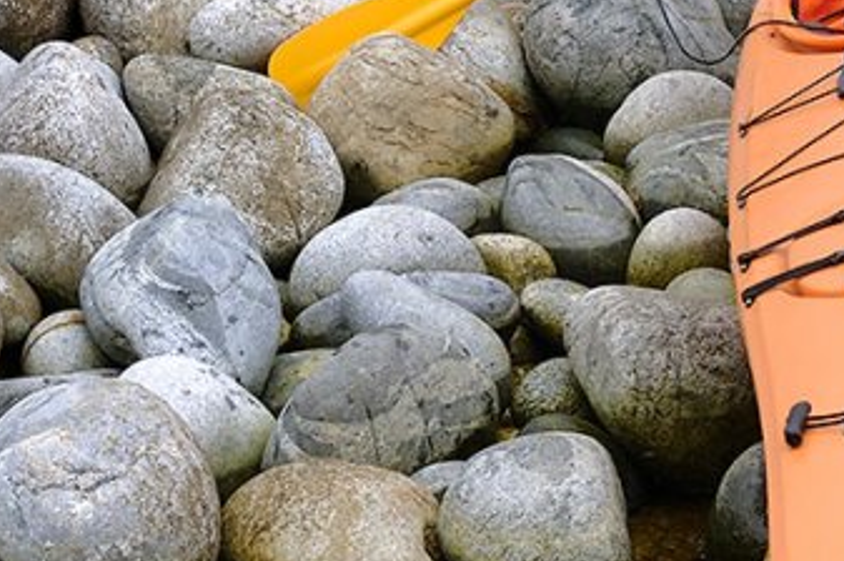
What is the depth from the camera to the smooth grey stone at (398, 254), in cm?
421.9
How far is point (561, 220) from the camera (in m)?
4.473
